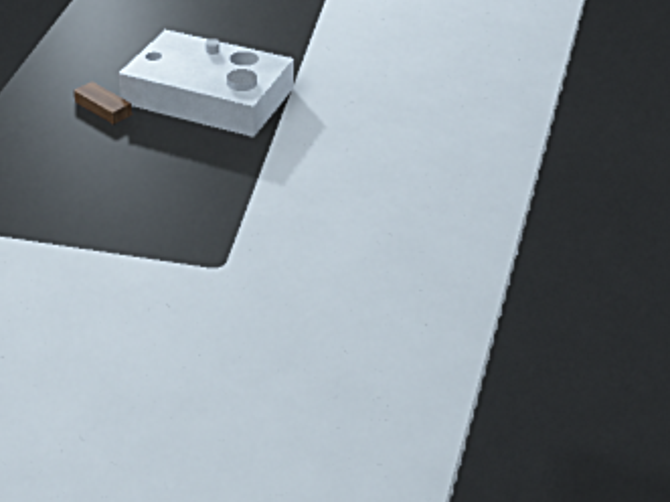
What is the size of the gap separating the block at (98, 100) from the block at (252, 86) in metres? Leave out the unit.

0.008

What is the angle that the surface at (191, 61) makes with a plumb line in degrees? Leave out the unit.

90

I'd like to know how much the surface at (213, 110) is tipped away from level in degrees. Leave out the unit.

90

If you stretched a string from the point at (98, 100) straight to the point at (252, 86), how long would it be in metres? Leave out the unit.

0.167

